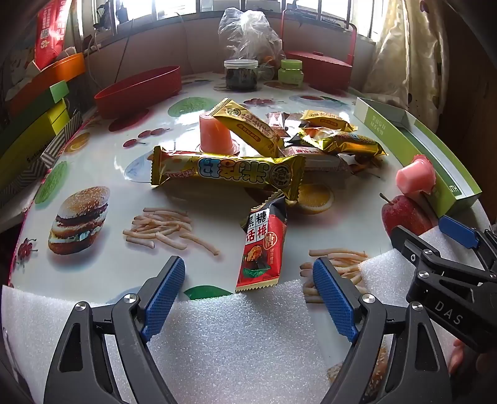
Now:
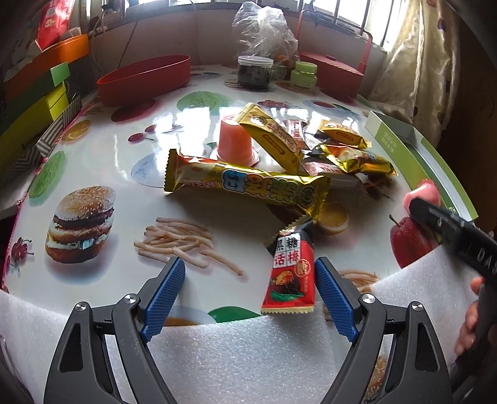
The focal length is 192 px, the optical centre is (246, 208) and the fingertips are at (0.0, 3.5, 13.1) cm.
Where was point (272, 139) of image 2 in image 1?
[246, 128]
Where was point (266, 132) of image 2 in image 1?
[239, 121]
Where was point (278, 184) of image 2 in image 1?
[250, 166]
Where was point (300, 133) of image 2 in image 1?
[280, 123]
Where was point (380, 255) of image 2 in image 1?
[369, 232]
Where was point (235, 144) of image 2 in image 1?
[214, 137]
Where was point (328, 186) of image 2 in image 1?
[304, 166]
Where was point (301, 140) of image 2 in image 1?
[281, 128]
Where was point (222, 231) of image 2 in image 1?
[201, 215]
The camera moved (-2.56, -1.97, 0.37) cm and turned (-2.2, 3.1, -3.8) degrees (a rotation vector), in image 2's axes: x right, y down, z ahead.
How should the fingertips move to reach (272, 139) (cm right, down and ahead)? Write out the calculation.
In image 1: (246, 128)
Lens distortion: small
Corrected for the turn = (246, 128) rotated by (2.2, -3.1, 3.8) degrees = (241, 119)
Disparity in x = 241 - 272 = -31 px
Pixels from centre = 241 - 246 = -5 px
Depth = (focal length · move right - pixels from centre · move ahead) / disparity = (192 · (-2.56) - (-5) · 0.37) / (-31) = (-491.52 - (-1.85)) / (-31) = -489.67 / (-31) = 15.8 cm
Right of the camera ≈ 2.2 cm
Down from the camera ≈ -6.0 cm
From the fingertips = (right, down, depth) - fingertips = (2.2, -6.0, 15.8) - (0.0, 3.5, 13.1) = (2.2, -9.5, 2.7) cm
Between the fingers? no
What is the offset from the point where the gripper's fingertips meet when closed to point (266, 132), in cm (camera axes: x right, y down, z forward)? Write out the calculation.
In image 1: (239, 121)
Lens distortion: small
Corrected for the turn = (239, 121) rotated by (2.2, -3.1, 3.8) degrees = (235, 111)
Disparity in x = 235 - 266 = -31 px
Pixels from centre = 235 - 246 = -11 px
Depth = (focal length · move right - pixels from centre · move ahead) / disparity = (192 · (-2.56) - (-11) · 0.37) / (-31) = (-491.52 - (-4.07)) / (-31) = -487.45 / (-31) = 15.7 cm
Right of the camera ≈ 1.7 cm
Down from the camera ≈ -6.7 cm
From the fingertips = (right, down, depth) - fingertips = (1.7, -6.7, 15.7) - (0.0, 3.5, 13.1) = (1.7, -10.2, 2.6) cm
Between the fingers? no
